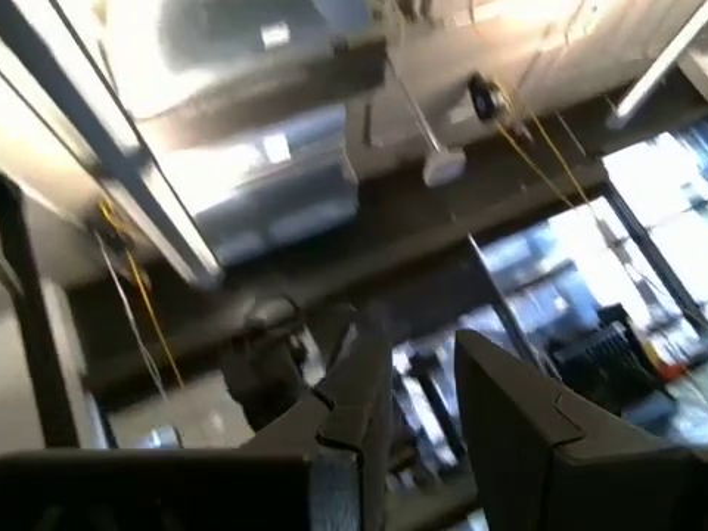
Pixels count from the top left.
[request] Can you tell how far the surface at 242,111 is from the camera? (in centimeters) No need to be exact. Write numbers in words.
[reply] Two hundred twenty-seven centimetres.
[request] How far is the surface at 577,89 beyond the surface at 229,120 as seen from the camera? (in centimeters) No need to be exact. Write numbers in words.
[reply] One hundred fifty centimetres.
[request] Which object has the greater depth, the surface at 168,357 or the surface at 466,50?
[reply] The surface at 168,357.
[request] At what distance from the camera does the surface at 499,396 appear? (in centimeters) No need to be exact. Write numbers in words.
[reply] Eight centimetres.
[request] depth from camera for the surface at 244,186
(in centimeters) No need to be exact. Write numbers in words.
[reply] Two hundred seventy-one centimetres.
